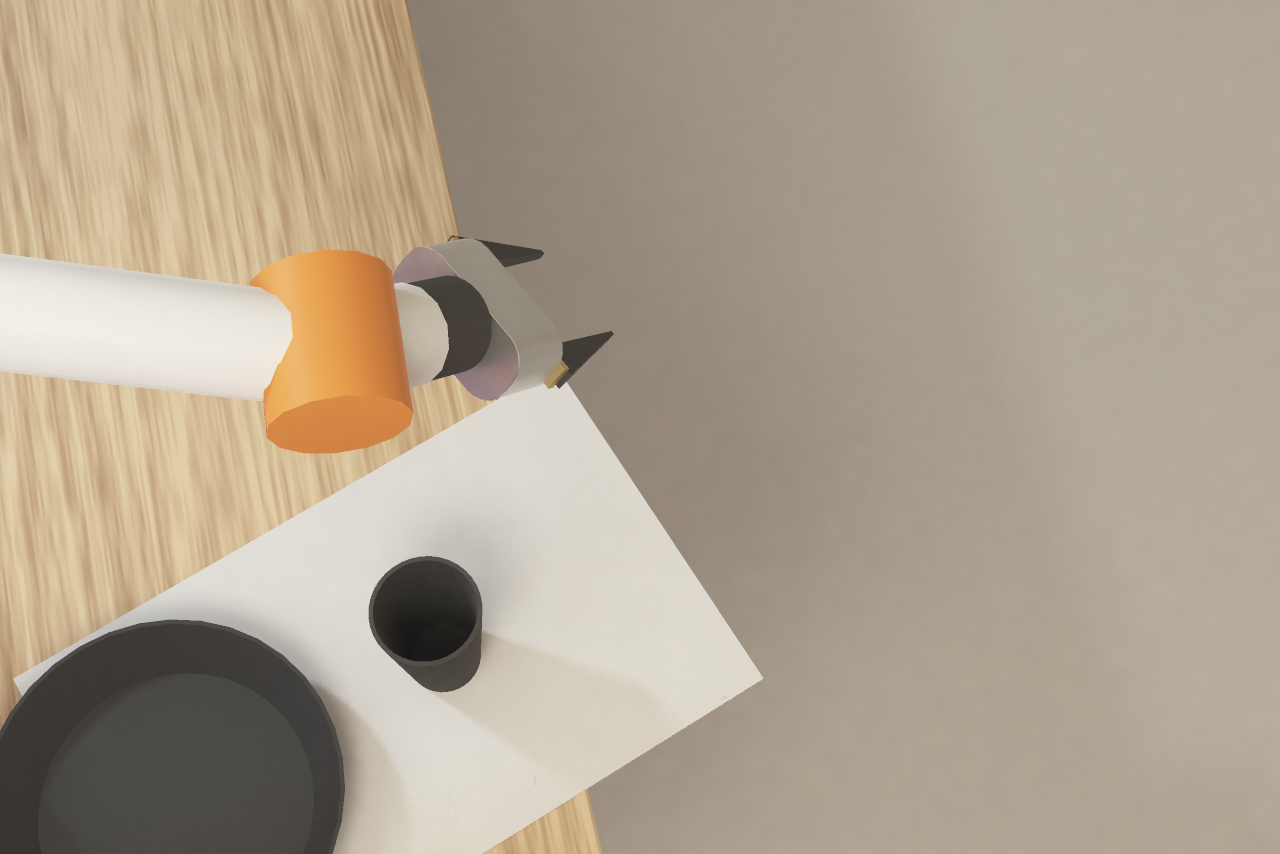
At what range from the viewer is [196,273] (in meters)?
1.50

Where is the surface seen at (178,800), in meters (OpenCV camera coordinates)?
(-0.311, 0.252, 1.356)

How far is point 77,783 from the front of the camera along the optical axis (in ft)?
4.46

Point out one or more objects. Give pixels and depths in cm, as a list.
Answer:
- cup [429, 621]: 139.0 cm

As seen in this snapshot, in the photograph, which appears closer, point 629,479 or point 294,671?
point 294,671

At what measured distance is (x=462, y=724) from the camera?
137.6 centimetres

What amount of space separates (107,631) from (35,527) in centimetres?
9.7

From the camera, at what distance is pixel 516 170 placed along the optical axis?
7.545 ft

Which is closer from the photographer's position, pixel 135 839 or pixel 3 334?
pixel 3 334

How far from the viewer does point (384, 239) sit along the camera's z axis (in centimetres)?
151.2

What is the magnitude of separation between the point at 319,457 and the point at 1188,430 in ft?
3.60

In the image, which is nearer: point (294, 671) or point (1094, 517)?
point (294, 671)

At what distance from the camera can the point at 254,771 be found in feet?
4.47

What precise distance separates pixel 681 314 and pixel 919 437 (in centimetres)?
29.6

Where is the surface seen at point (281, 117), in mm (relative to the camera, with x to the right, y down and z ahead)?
(-276, -239, 1551)

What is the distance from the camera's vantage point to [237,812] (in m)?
1.35

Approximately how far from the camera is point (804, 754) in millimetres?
2053

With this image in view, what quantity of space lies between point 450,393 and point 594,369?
75.0 centimetres
